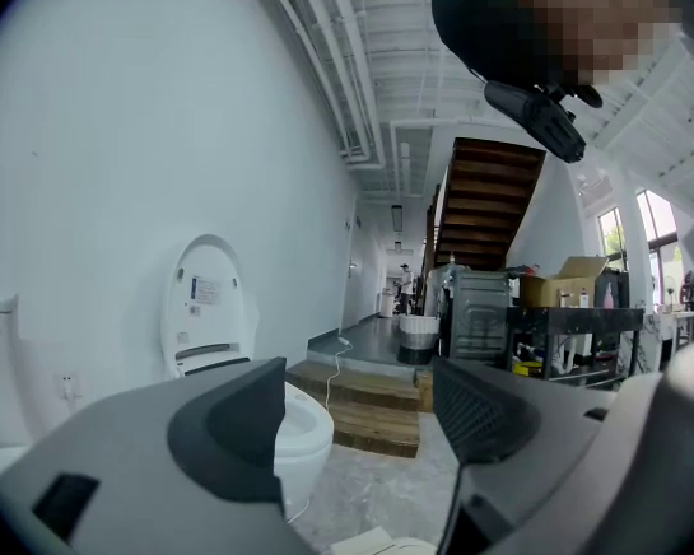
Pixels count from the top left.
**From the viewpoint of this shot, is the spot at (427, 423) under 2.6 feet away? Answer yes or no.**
no

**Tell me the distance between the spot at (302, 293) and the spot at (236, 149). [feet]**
3.5

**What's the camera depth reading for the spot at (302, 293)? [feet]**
5.0

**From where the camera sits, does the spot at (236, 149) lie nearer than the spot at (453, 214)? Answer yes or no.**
yes

